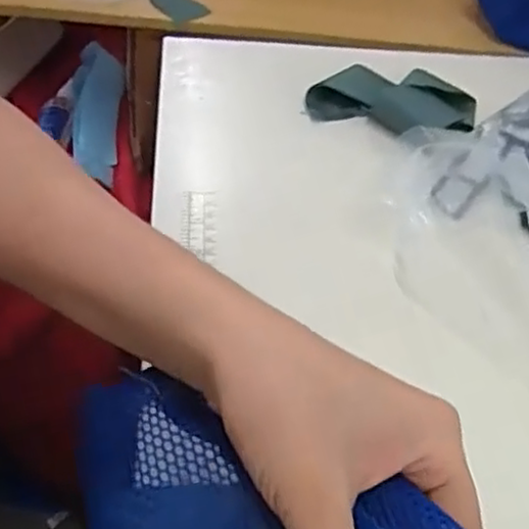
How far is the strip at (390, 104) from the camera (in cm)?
52.1
